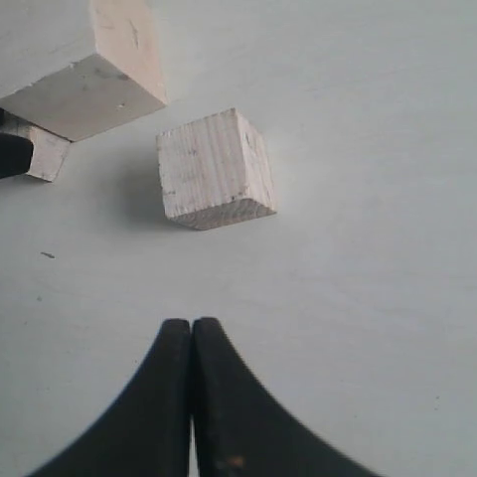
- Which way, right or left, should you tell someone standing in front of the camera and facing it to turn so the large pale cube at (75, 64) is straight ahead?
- Right
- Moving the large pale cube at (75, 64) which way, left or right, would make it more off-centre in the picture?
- Left
